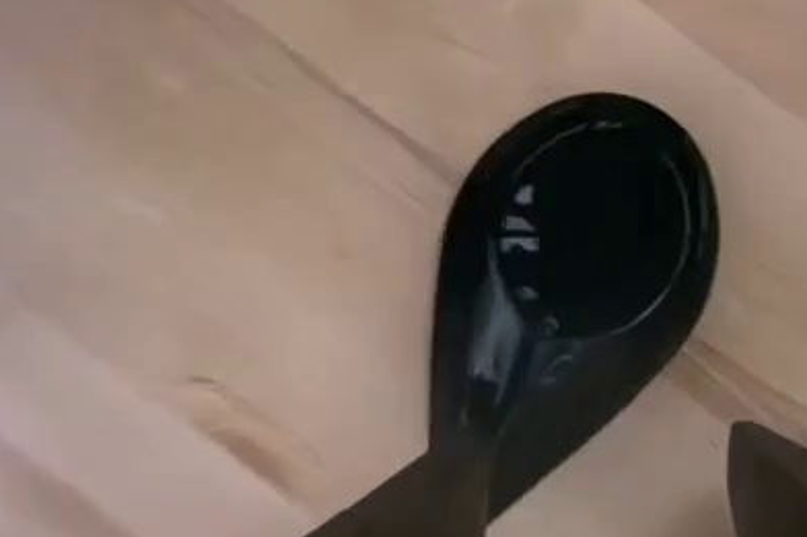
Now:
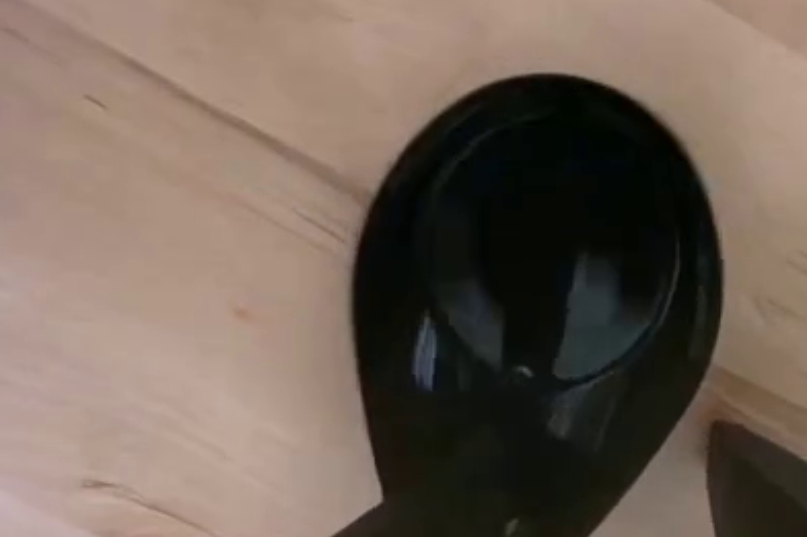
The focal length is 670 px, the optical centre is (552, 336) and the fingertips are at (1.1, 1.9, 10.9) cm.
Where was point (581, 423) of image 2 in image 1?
[588, 366]
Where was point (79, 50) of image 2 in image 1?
[258, 42]
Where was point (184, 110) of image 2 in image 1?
[327, 95]
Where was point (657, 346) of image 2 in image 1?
[656, 315]
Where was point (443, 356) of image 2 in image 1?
[496, 304]
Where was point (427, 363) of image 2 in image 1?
[483, 308]
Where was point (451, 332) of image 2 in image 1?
[506, 286]
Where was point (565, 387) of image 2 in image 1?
[582, 337]
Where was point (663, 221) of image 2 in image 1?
[679, 219]
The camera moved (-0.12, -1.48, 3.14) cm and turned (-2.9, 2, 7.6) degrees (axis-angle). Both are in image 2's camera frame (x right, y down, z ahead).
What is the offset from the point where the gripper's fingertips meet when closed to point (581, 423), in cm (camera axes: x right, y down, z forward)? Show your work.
In image 1: (588, 366)
Lens distortion: small
Without the rotation = (588, 366) rotated by (2.9, -2, -7.6) degrees = (566, 329)
Parallax in y = 329 - 423 = -94 px
Pixels from centre = 329 - 336 = -7 px
Depth = (focal length · move down - pixels from centre · move ahead) / parallax = (670 · (-1.48) - (-7) · 3.14) / (-94) = (-991.6 - (-21.98)) / (-94) = -969.62 / (-94) = 10.3 cm
Right of the camera = (x - centre x) · depth / focal length = (581 - 552) · 10.3 / 670 = 0.4 cm
Down from the camera = (y - centre y) · depth / focal length = (423 - 336) · 10.3 / 670 = 1.3 cm
Offset = (right, down, depth) - fingertips = (0.4, 1.3, 10.3) - (1.1, 1.9, 10.9) = (-0.7, -0.6, -0.6) cm
Would closing now pinch that exact spot? yes
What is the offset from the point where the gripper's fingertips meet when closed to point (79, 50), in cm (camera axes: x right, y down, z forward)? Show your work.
In image 1: (258, 42)
Lens distortion: small
Without the rotation = (258, 42) rotated by (2.9, -2, -7.6) degrees = (182, 40)
Parallax in x = 182 - 79 = 103 px
Pixels from centre = 182 - 552 = -370 px
Depth = (focal length · move right - pixels from centre · move ahead) / parallax = (670 · (-0.12) - (-370) · 3.14) / 103 = (-80.4 - (-1161.8)) / 103 = 1081.4 / 103 = 10.5 cm
Right of the camera = (x - centre x) · depth / focal length = (79 - 552) · 10.5 / 670 = -7.4 cm
Down from the camera = (y - centre y) · depth / focal length = (50 - 336) · 10.5 / 670 = -4.5 cm
Offset = (right, down, depth) - fingertips = (-7.4, -4.5, 10.5) - (1.1, 1.9, 10.9) = (-8.5, -6.4, -0.4) cm
Would closing now pinch that exact spot? no
